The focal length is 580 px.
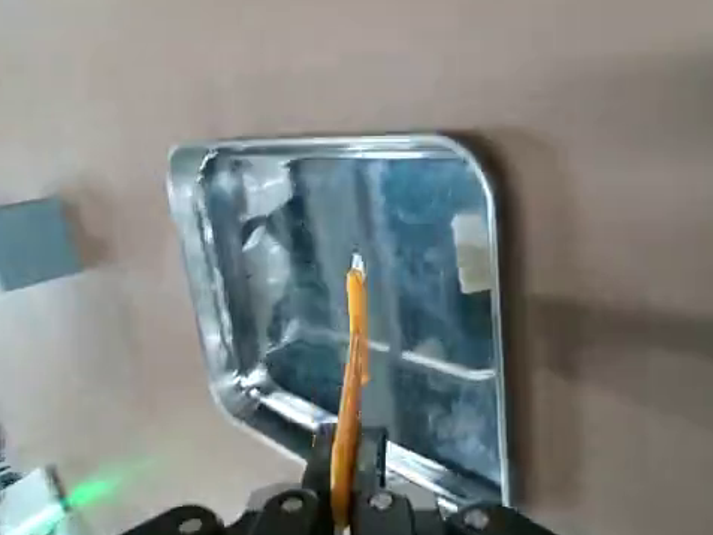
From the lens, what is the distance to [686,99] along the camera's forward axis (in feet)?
0.565

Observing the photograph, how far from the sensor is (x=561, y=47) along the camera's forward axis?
0.197m

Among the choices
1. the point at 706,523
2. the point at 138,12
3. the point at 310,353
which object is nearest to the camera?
the point at 706,523

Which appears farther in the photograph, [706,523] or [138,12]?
[138,12]

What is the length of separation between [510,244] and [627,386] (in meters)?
0.071

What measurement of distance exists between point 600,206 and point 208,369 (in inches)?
12.82

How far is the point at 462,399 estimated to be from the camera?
28.2 centimetres

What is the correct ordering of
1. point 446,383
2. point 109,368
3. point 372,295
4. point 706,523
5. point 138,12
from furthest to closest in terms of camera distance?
point 109,368, point 138,12, point 372,295, point 446,383, point 706,523

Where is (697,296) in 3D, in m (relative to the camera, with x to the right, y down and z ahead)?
(0.114, 0.010, 0.187)

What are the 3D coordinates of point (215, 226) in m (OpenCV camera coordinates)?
(-0.098, -0.029, 0.412)

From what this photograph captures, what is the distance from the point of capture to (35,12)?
572 millimetres

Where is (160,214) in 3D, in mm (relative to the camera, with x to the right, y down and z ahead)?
(-161, -44, 486)

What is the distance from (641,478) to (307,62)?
24.7 cm

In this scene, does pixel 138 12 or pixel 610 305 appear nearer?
pixel 610 305

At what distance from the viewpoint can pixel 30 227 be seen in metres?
0.663

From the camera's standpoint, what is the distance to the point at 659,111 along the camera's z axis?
7.06 inches

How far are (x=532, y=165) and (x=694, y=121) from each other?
0.196ft

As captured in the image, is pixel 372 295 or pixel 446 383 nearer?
pixel 446 383

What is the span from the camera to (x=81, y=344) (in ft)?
2.613

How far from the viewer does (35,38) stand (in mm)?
589

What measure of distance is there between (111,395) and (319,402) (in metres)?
0.471

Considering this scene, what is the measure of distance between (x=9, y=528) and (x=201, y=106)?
3.665 feet

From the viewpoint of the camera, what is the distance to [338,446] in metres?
0.134
